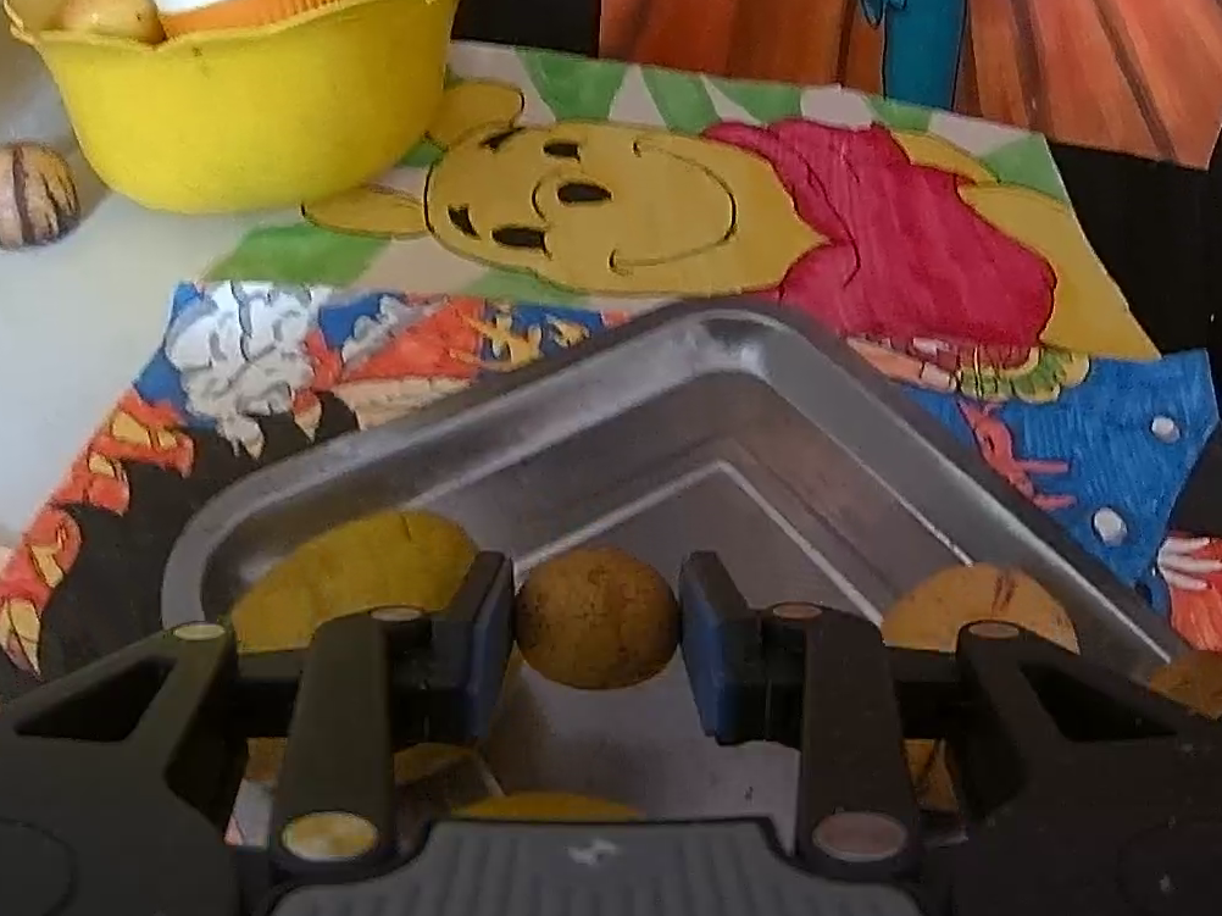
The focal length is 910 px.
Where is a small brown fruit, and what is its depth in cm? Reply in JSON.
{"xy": [595, 616], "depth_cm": 14.0}
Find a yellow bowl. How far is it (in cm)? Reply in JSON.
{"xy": [248, 107], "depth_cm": 30.5}
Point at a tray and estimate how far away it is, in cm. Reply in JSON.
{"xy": [711, 388], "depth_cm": 27.3}
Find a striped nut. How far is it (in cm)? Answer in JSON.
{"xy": [25, 195], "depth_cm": 32.5}
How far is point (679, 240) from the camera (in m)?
0.370
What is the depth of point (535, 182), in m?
0.404
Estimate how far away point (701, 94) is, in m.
0.472
